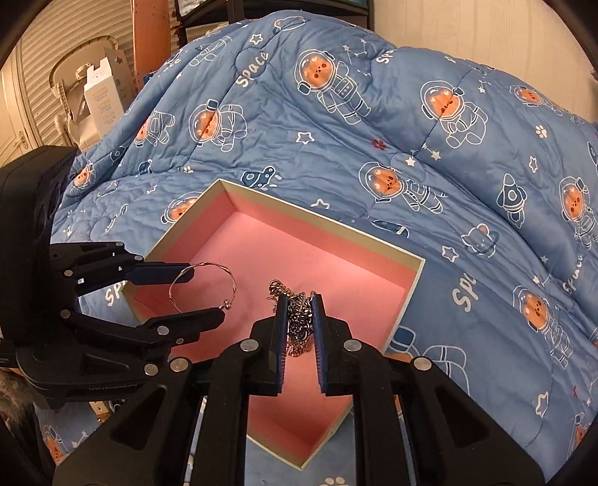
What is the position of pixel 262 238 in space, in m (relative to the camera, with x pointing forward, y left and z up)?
(0.226, 0.036, 0.003)

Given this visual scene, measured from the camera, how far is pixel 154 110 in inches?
12.15

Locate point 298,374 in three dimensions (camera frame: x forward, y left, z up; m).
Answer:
(0.152, 0.000, -0.100)

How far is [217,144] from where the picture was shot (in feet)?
1.093

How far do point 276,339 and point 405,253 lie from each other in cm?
10.1

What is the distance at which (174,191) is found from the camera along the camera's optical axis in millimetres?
310

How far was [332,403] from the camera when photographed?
5.31 inches

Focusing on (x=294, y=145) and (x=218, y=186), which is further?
(x=294, y=145)

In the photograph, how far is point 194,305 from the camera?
0.195m

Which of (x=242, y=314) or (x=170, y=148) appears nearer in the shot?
(x=242, y=314)

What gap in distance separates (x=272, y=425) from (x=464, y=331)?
0.167 metres

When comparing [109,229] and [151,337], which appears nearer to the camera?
[151,337]

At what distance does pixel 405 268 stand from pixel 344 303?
0.056 m

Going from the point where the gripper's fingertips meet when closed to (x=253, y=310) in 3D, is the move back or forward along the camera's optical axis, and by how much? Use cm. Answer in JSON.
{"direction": "forward", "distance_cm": 5.7}

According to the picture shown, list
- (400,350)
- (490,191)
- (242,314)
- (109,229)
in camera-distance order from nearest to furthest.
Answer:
(400,350) → (242,314) → (490,191) → (109,229)

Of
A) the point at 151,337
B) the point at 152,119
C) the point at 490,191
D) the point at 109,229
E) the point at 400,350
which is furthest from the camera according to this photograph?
the point at 152,119

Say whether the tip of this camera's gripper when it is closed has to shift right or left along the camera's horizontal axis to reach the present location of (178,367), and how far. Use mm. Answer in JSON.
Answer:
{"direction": "left", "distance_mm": 41}

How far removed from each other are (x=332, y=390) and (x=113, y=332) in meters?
0.106

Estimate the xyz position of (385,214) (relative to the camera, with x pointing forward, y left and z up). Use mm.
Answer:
(261, -104, 32)

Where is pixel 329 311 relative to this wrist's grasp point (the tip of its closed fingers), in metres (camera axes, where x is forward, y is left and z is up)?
(0.046, -0.023, -0.019)

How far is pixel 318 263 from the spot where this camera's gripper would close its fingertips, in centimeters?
7.5

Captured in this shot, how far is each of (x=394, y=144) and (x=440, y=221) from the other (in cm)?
13.0

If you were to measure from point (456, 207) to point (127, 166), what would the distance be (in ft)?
1.920

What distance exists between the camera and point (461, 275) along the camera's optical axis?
172 mm

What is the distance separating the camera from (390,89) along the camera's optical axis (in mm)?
255

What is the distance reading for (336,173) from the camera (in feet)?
0.967

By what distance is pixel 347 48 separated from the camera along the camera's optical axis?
0.845 feet
